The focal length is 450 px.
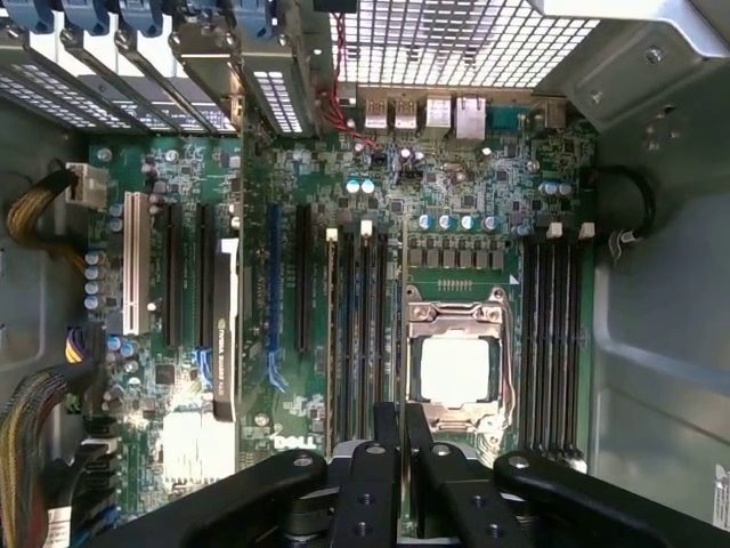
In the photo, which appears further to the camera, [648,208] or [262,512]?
[648,208]

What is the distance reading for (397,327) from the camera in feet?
0.934

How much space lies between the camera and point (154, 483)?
0.932ft

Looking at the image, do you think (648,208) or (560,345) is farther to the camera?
(560,345)

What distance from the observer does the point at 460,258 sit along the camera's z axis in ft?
0.920

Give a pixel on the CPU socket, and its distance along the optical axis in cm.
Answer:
(457, 370), 28.1 cm

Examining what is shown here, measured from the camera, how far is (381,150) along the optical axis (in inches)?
11.16

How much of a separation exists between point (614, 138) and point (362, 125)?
0.495 feet

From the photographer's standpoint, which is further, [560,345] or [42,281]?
[560,345]

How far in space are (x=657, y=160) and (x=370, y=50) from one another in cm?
15.7

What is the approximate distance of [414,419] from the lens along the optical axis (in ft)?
0.447

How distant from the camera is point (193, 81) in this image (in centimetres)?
20.2

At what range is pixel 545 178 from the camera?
0.944 ft

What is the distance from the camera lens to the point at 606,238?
278 mm

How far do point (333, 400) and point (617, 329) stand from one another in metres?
0.179

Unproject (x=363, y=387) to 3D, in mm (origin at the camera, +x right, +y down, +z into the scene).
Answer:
(-1, 68, 283)

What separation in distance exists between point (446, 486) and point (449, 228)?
0.696 ft

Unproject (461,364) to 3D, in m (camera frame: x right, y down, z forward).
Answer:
(0.061, 0.054, 0.281)
